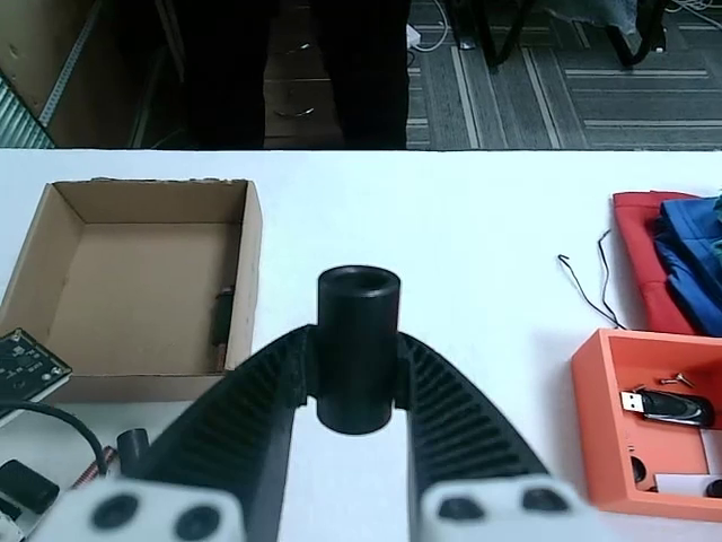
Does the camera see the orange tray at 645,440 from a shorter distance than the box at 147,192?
yep
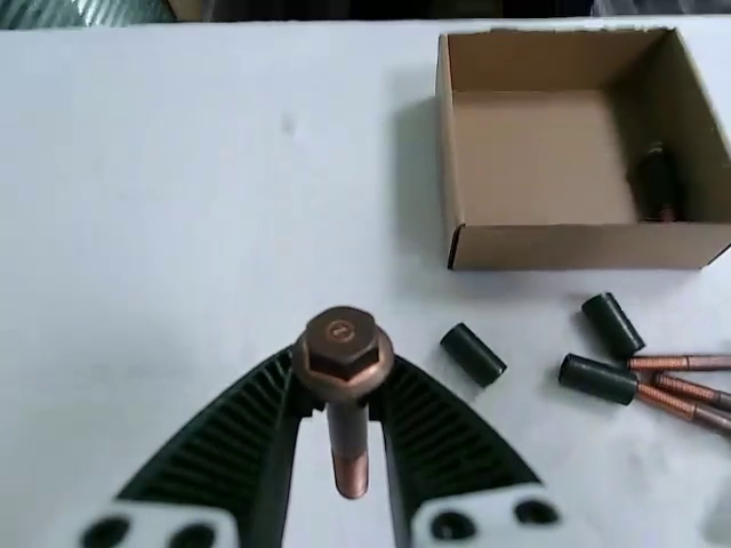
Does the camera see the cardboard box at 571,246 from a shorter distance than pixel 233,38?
yep
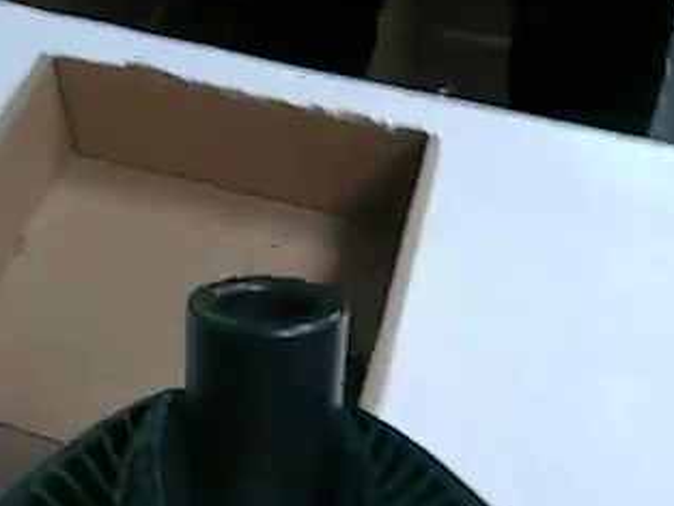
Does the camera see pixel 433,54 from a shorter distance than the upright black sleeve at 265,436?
nope
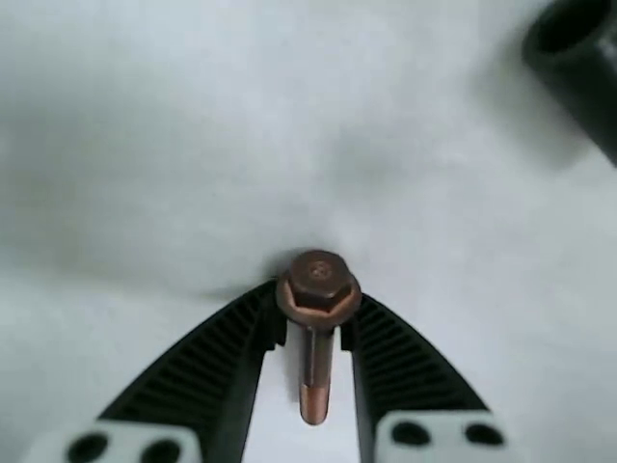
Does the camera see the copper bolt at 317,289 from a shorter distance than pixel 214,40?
nope
